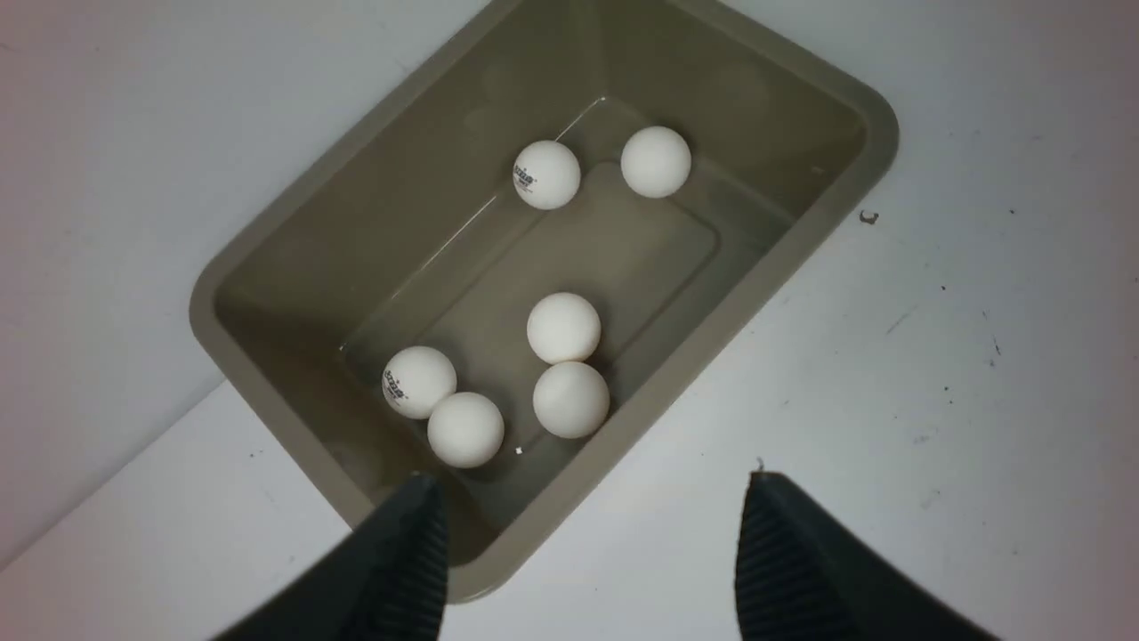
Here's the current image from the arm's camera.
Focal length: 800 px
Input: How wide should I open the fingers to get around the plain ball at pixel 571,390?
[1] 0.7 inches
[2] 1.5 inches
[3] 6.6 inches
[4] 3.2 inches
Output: 2
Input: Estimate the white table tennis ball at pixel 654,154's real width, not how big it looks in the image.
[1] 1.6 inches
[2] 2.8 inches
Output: 1
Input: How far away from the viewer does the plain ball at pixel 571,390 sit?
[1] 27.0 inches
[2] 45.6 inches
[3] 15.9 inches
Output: 3
